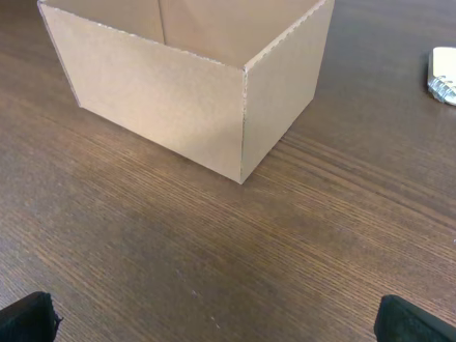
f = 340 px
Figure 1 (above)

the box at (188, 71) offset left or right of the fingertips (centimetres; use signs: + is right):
-2
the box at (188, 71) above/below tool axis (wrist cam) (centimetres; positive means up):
5
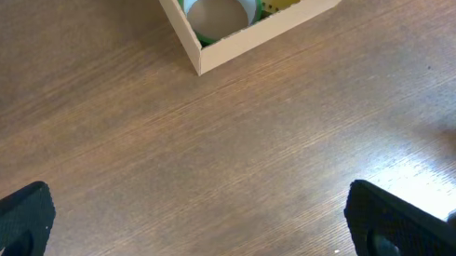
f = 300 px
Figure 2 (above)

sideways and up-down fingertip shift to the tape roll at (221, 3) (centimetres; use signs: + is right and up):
2, 0
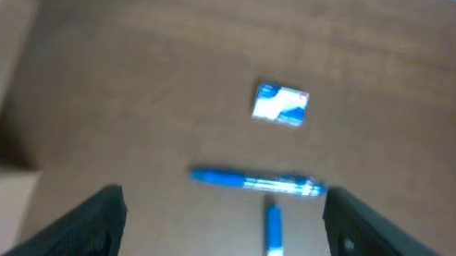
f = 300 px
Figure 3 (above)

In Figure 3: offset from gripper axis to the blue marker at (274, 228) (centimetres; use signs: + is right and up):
5, -17
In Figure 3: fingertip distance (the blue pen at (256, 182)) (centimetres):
22
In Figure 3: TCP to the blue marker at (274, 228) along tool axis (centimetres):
14
